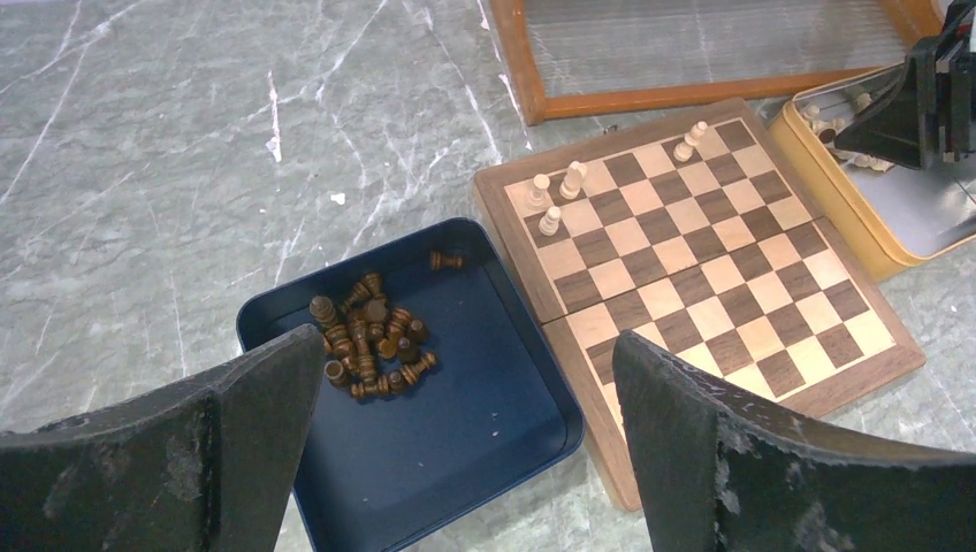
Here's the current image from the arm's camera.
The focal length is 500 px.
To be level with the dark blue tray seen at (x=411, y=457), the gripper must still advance 4 cm.
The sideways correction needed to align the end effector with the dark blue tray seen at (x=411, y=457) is 5 cm left.
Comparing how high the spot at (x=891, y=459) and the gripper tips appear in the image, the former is lower.
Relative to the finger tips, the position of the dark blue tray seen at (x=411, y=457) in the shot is lower.
